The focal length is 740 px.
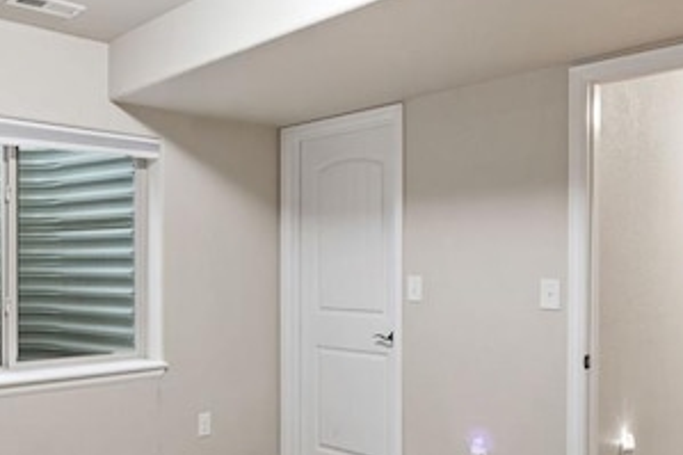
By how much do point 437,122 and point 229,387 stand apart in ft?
5.74

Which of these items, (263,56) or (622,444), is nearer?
(263,56)

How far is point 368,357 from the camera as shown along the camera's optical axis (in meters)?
4.03

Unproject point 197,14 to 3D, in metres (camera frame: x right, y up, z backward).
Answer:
(-0.58, 0.84, -2.95)

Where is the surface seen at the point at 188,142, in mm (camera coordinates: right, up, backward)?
(-811, 444, -3852)

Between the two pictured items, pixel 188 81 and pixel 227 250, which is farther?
pixel 227 250

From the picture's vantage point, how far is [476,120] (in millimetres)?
3520

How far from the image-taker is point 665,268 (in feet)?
12.8

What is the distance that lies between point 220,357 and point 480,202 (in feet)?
5.16

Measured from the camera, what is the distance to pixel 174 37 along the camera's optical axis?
3.07 metres

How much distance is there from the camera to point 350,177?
13.5ft

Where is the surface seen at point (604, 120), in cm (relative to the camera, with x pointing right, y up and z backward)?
(107, 44, -342)

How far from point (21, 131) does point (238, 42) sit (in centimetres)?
113

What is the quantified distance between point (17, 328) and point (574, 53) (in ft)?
8.60

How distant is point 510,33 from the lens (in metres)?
2.75

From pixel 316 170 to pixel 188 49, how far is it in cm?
141

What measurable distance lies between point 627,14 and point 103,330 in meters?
2.76

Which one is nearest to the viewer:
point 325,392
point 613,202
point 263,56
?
point 263,56

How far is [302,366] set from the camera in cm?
429

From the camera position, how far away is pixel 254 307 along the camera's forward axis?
4.17 meters

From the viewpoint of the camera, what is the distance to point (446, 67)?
320 centimetres

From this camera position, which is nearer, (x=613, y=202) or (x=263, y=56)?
(x=263, y=56)

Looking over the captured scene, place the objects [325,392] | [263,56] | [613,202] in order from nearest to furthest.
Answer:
[263,56] < [613,202] < [325,392]
